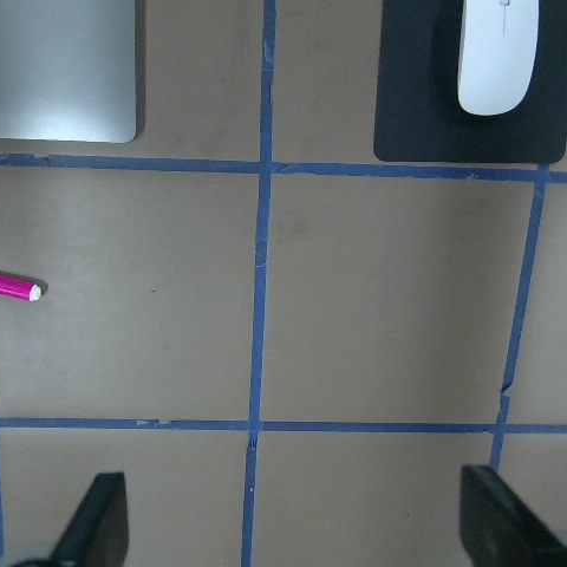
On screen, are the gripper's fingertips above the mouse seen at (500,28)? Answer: no
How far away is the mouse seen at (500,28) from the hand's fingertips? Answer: 40.4 cm
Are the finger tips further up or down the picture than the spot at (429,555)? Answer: up
